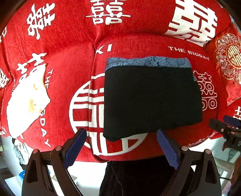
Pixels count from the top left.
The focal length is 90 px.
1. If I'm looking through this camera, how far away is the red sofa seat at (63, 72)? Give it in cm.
31.4 cm.
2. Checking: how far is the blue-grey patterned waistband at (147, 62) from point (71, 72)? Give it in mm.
282 mm.
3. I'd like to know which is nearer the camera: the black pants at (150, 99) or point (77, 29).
The black pants at (150, 99).
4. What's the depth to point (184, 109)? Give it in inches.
7.4 in.
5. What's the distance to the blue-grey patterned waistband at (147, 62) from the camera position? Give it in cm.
21.4 cm.
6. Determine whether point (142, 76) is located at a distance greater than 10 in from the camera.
No.
